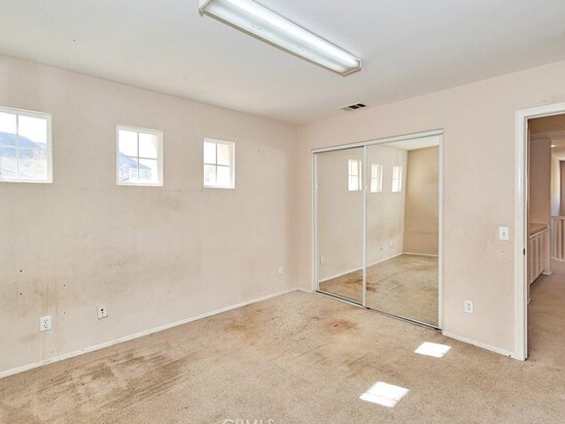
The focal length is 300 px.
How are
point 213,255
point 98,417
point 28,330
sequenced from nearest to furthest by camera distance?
1. point 98,417
2. point 28,330
3. point 213,255

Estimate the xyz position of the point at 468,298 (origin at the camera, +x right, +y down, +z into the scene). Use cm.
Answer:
(184, 86, 291)

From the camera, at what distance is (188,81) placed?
2.92 m

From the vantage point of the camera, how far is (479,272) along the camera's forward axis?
284cm

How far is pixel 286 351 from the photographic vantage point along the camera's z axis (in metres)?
2.79

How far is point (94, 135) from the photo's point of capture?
2.86 metres

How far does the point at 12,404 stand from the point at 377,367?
8.80 feet

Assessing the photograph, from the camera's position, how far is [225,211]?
3.84 metres

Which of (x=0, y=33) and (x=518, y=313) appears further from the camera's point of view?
(x=518, y=313)

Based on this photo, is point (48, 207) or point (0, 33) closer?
point (0, 33)

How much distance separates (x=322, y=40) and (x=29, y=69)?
243 centimetres

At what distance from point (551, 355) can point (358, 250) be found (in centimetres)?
215

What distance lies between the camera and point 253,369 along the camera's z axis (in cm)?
249

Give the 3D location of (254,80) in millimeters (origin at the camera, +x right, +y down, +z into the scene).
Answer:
(-260, -1245, 2856)

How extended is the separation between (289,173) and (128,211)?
2.34 metres

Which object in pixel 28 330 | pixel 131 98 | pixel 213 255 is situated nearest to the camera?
pixel 28 330

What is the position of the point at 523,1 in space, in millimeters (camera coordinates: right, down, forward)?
(1367, -1193, 1673)

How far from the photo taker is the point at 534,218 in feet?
17.3

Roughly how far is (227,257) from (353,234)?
5.74 feet

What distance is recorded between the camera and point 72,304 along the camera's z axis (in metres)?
2.76

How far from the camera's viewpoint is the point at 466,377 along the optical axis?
2.31 m

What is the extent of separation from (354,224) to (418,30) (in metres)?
2.58

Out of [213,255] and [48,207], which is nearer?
[48,207]
